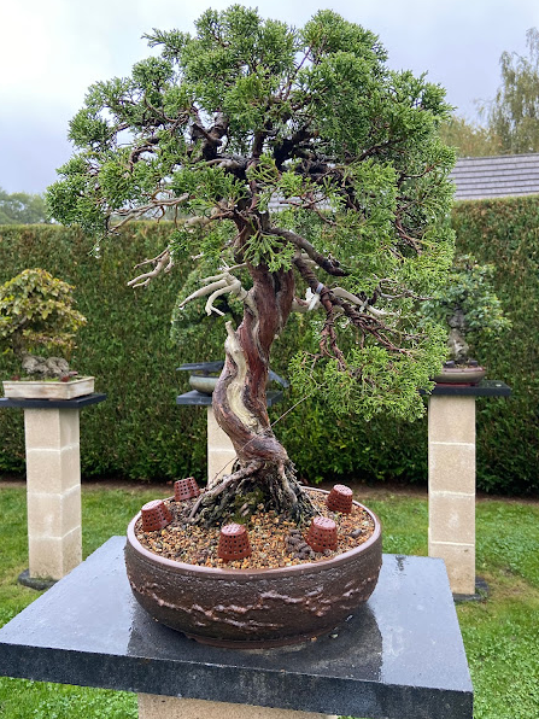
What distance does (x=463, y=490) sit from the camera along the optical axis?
3376mm

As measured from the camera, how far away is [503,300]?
4901 millimetres

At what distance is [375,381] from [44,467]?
2876mm

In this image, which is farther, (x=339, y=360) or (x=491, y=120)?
(x=491, y=120)

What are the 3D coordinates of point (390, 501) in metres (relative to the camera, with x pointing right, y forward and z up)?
(1.12, 5.14, -1.32)

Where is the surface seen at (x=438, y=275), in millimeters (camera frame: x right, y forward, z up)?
(381, 1242, 189)

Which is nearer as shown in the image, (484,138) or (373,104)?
(373,104)

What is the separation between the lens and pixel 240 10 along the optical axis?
4.05 feet

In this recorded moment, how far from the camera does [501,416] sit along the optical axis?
5.02m

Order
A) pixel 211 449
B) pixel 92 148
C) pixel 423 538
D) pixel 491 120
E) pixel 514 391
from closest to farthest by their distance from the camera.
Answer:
pixel 92 148 → pixel 211 449 → pixel 423 538 → pixel 514 391 → pixel 491 120

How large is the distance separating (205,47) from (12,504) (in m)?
5.00

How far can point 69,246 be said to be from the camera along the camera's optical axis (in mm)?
5612

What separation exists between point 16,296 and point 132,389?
2.13 meters

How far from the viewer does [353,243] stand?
1216 mm

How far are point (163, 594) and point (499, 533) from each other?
3936mm

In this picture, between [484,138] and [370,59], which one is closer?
[370,59]

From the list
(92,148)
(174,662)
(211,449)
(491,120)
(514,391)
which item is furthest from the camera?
(491,120)

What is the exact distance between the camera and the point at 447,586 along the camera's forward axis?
4.61ft

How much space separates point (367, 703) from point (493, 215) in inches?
189

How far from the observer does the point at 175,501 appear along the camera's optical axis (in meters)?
1.53

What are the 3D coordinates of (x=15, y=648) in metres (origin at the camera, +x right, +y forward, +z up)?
(-0.51, 1.11, -0.57)

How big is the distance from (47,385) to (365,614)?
2.77 metres

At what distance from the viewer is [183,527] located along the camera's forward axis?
4.44ft
